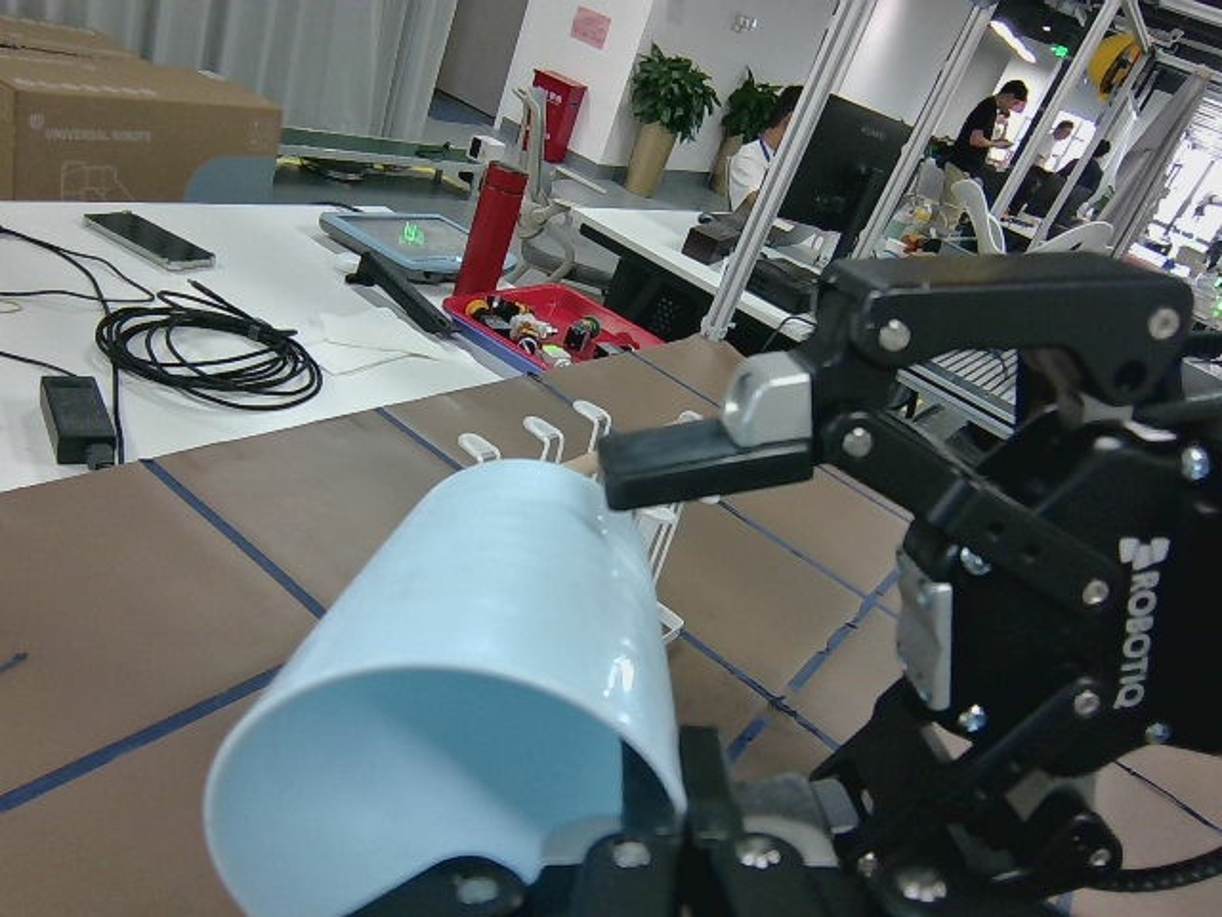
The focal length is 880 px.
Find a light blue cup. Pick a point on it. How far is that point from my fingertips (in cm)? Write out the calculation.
Where the fingertips would meet: pixel (684, 779), depth: about 16.0 cm
Light blue cup: pixel (451, 715), depth: about 17.8 cm
Ahead = object depth - fingertip depth = 17.8 - 16.0 = 1.8 cm
Right of the fingertips: about -4.6 cm
Down from the fingertips: about -0.6 cm
Distance = sqrt(ahead^2 + right^2 + down^2) = sqrt(1.8^2 + (-4.6)^2 + (-0.6)^2) = 5.0 cm
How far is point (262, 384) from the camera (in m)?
0.981
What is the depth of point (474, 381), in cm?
118.6
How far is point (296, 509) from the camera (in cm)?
70.4
